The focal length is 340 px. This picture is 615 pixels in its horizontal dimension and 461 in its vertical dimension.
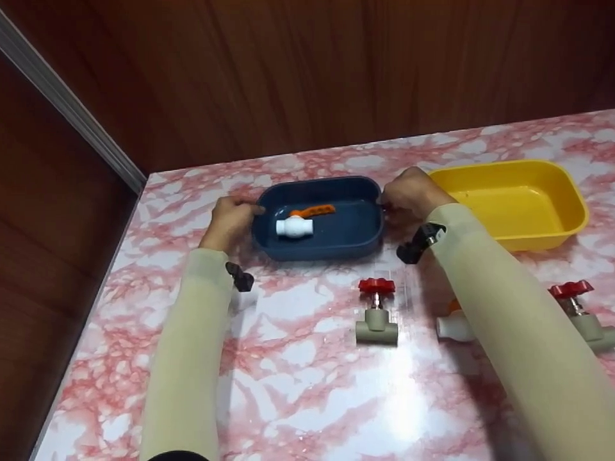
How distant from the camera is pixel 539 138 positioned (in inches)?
27.72

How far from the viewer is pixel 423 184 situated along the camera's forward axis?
19.37 inches

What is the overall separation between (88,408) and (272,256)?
0.41 metres

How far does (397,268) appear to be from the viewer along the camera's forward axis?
602 millimetres

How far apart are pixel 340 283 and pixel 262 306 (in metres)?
0.15

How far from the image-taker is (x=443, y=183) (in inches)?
24.89

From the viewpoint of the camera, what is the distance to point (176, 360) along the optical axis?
0.41 m

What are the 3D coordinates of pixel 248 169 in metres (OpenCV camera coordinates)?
(-0.147, -0.151, 0.837)

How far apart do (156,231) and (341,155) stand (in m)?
0.47

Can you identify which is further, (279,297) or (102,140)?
(102,140)

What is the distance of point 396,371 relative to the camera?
50.8 centimetres

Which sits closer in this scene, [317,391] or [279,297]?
[317,391]

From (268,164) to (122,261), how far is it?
1.322 feet

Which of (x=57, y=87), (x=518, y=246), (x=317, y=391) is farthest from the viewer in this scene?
(x=57, y=87)

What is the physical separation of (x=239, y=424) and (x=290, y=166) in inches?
21.41

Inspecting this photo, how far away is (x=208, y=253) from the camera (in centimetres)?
51.4

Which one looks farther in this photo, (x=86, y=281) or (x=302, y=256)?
(x=86, y=281)

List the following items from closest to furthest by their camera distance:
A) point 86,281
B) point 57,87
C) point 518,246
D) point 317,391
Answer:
point 317,391 → point 518,246 → point 57,87 → point 86,281

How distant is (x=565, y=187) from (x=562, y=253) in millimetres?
110

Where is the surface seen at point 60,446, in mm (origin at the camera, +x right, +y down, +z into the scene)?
(-406, 354, 547)

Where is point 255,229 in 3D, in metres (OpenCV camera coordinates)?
(-0.105, -0.002, 0.680)

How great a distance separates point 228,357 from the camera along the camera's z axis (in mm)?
574

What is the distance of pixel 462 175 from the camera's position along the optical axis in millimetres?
618
